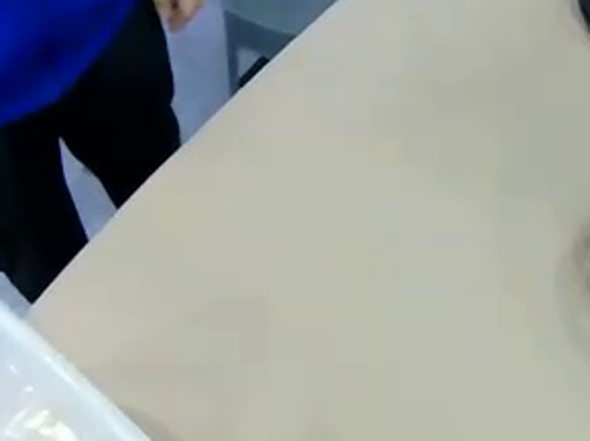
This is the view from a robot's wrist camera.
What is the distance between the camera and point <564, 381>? 45.8 centimeters
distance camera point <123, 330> 52.5 centimeters
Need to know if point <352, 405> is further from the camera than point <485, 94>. No
